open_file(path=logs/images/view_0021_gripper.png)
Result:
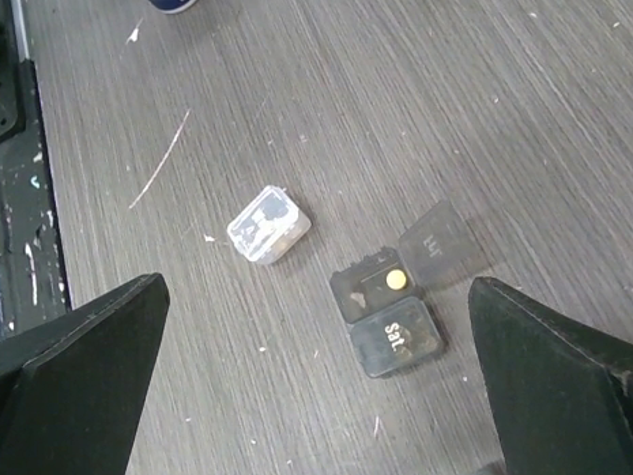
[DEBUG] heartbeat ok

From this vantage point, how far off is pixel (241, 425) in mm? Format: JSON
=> {"result_mm": 298}
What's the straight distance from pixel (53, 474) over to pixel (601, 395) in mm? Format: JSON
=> {"result_mm": 89}
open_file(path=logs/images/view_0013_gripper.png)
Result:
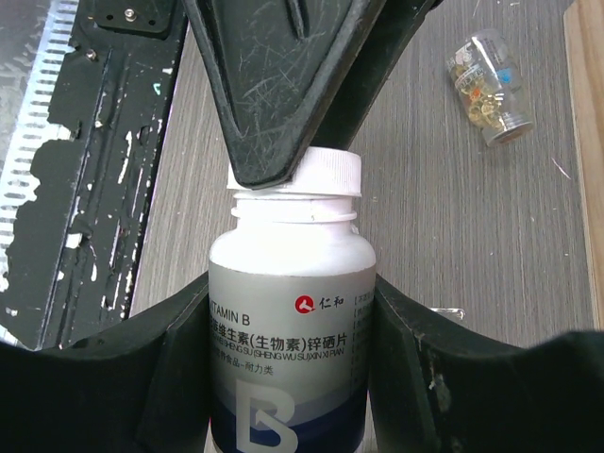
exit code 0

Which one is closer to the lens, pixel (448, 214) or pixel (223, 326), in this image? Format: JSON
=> {"result": "pixel (223, 326)"}
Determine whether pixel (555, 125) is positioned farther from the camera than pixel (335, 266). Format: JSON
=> {"result": true}
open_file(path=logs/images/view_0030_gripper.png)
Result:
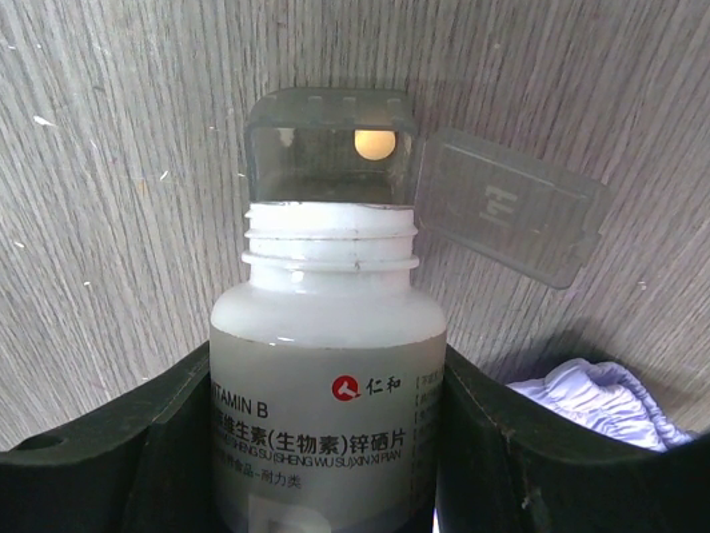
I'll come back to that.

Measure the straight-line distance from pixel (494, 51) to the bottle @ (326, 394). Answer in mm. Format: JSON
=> {"result_mm": 88}
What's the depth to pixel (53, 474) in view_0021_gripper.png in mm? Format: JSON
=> {"result_mm": 92}
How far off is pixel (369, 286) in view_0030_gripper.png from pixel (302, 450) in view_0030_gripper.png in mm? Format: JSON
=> {"result_mm": 32}
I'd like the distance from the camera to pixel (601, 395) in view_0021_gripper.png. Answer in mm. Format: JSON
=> {"result_mm": 77}
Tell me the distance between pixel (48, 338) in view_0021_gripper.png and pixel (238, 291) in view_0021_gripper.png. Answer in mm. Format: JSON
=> {"result_mm": 221}
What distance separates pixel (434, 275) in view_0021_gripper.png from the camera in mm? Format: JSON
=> {"result_mm": 273}
